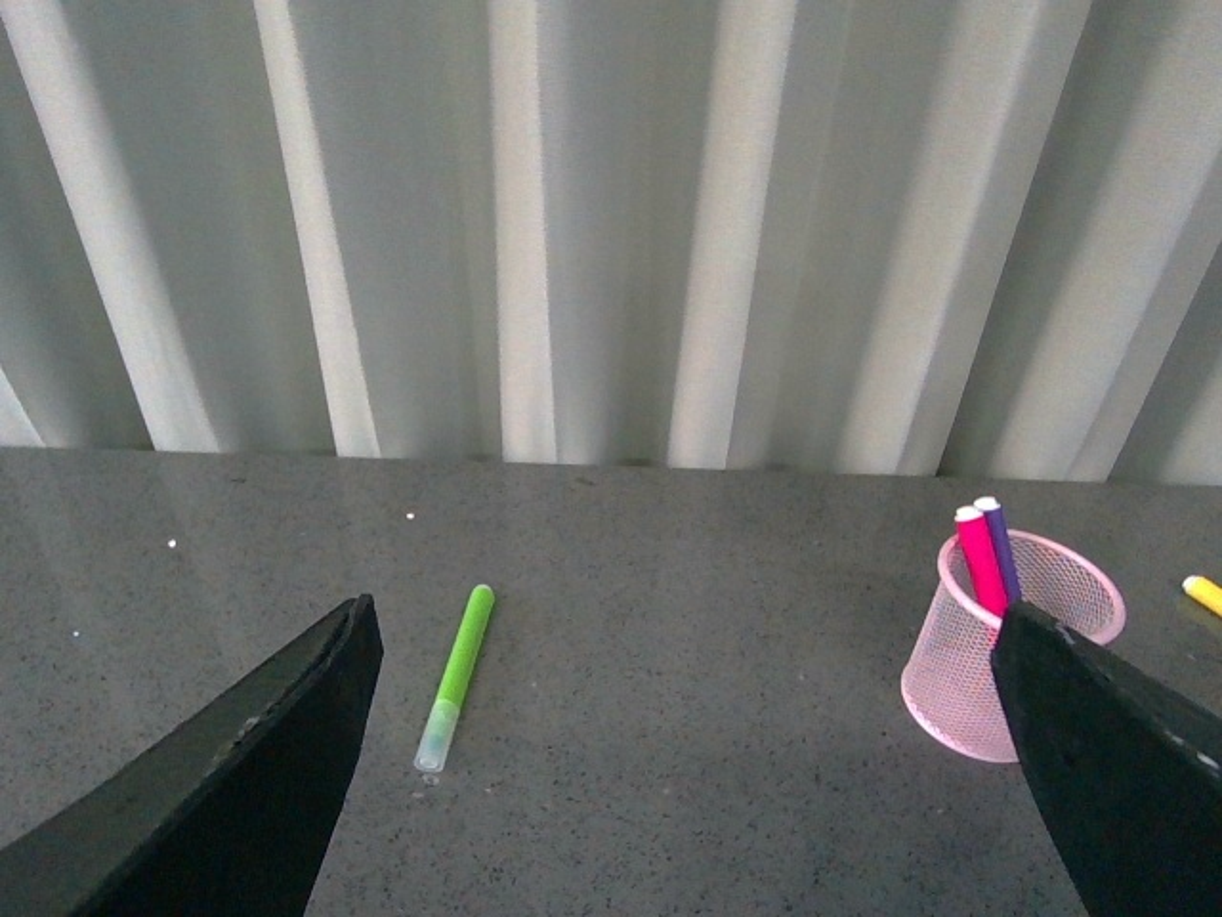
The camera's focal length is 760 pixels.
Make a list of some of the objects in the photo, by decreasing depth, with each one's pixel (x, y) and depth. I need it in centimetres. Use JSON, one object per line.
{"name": "yellow marker", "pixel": [1198, 587], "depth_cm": 54.8}
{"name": "pink mesh cup", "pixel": [948, 684], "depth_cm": 41.8}
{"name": "green marker", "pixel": [436, 738], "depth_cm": 40.7}
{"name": "red marker", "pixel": [972, 528], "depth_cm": 38.3}
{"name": "blue marker", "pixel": [990, 507], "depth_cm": 38.0}

